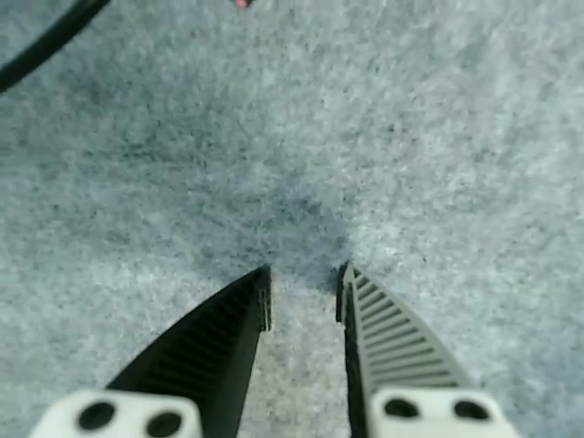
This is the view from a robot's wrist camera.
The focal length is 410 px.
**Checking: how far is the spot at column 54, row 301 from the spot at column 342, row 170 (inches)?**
3.7 inches

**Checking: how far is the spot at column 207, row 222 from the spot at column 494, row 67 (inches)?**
3.2 inches

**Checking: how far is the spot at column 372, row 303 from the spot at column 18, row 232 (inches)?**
3.9 inches

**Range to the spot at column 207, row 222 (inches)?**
4.4 inches

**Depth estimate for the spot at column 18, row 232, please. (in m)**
0.116 metres

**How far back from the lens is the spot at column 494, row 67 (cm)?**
9.6 centimetres

